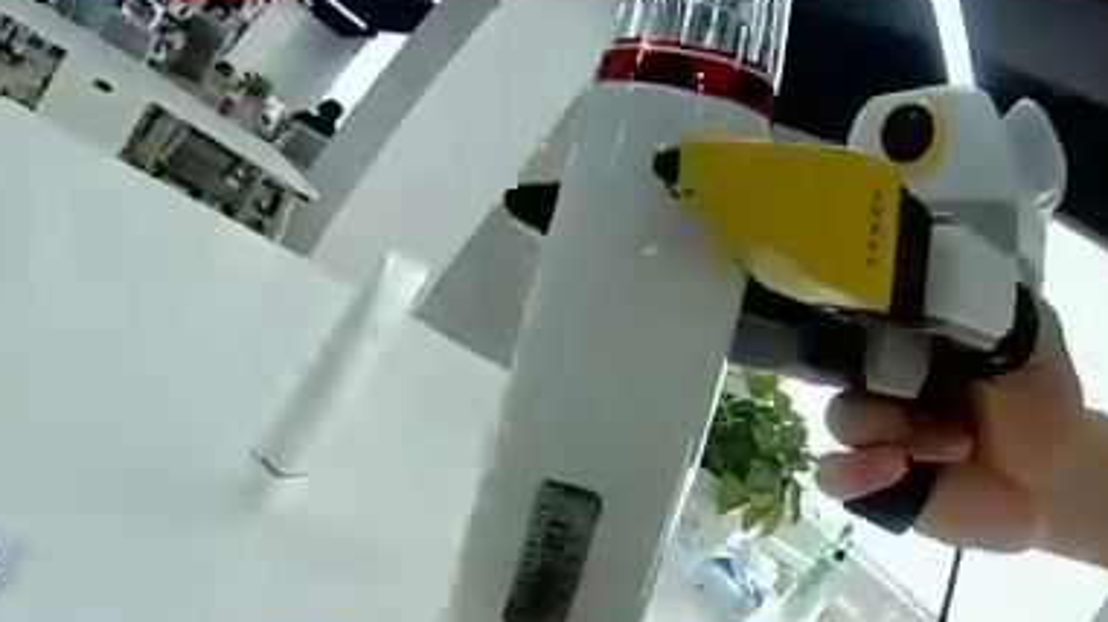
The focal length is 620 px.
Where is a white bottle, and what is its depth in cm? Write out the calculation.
Pixel: (626, 329)
Endpoints: (535, 279), (732, 331)
Apparent span = √((732 - 535)² + (331 - 279)²) = 204 px
True span ≈ 3.5 cm
Depth = focal length × true span / apparent span = 620 × 3.5 / 204 = 10.6 cm
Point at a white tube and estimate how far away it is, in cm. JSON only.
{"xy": [356, 344], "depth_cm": 34.8}
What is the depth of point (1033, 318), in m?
0.124
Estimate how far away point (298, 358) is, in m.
0.639
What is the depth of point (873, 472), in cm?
18.3
